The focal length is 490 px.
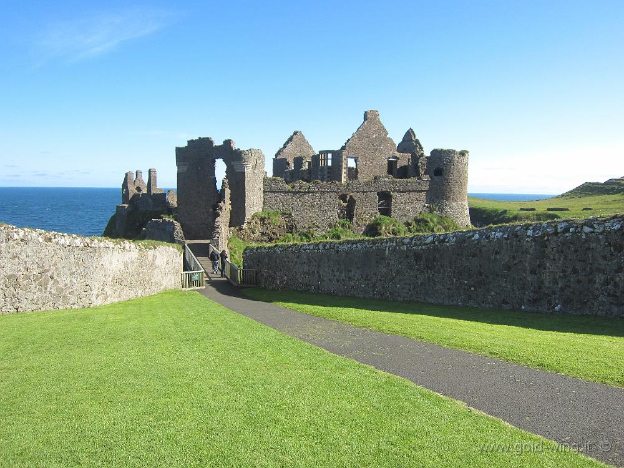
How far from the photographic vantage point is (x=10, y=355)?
8406 millimetres

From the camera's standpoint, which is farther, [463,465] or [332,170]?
[332,170]

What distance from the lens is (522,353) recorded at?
8453mm

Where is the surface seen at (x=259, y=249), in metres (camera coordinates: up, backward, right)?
(-0.80, -25.48, -2.72)

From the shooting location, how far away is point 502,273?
13422 millimetres

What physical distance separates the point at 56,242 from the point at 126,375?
26.9 ft

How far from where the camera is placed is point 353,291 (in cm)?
1897

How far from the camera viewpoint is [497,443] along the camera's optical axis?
534cm

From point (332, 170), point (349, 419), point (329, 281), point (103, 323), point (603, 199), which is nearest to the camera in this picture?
point (349, 419)

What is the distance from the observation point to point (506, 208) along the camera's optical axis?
187ft

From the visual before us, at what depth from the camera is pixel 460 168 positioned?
4003cm

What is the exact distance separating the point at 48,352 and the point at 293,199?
94.3 feet

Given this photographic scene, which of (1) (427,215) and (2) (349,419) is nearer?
(2) (349,419)

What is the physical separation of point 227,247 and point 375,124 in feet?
57.2

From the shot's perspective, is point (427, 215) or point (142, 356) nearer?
point (142, 356)

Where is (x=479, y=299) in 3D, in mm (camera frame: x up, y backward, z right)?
(-1898, -14086, 4830)

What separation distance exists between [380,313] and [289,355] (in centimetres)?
539

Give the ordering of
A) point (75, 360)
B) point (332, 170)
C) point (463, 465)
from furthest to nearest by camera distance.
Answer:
point (332, 170)
point (75, 360)
point (463, 465)

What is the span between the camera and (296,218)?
36.6 metres

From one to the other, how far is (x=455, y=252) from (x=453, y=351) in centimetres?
622

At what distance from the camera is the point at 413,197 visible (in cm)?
3988

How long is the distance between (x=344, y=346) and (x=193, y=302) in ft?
29.1

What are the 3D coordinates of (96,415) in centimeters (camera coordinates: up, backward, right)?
(-222, -597, -263)
